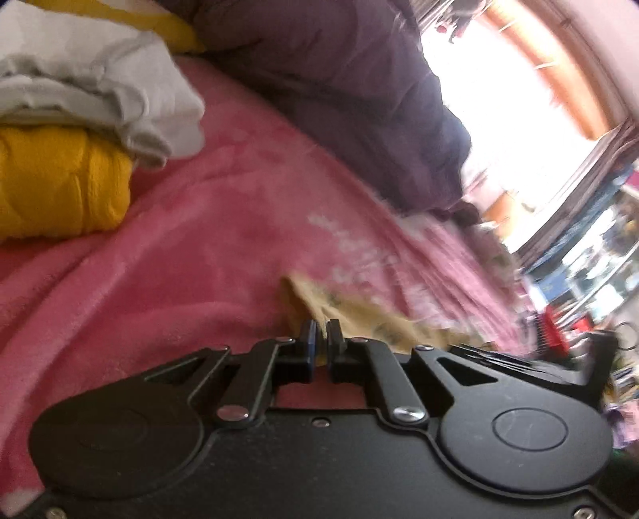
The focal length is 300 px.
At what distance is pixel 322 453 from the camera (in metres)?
0.049

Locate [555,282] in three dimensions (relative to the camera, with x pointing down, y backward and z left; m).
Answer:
(0.187, -1.760, -1.794)

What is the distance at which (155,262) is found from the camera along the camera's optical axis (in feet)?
0.496

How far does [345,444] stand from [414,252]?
1.428 feet

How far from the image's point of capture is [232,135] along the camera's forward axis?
1.103 feet

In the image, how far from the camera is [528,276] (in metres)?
1.989

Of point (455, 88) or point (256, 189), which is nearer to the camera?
point (256, 189)

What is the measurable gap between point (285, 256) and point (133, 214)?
12.5cm

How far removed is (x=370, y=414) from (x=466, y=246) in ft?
2.843

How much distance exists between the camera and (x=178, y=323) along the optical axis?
14.0 centimetres

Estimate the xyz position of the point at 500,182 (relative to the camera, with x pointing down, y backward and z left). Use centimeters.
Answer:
(-92.9, -310.6, -220.4)

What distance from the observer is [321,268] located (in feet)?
0.887

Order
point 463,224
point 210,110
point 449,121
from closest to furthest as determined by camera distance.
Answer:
point 210,110 → point 449,121 → point 463,224

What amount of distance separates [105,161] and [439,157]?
67.2 cm

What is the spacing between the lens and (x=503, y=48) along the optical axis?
2257 millimetres

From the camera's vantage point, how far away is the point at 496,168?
3036mm

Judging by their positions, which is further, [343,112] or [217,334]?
[343,112]

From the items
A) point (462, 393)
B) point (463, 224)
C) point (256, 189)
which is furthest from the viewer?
point (463, 224)

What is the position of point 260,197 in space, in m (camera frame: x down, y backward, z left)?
(-0.059, -0.281, 0.059)

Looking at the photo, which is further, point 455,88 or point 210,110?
point 455,88

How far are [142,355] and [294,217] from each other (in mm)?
213

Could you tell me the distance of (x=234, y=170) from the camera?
0.926 feet

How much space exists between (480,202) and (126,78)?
12.600 ft
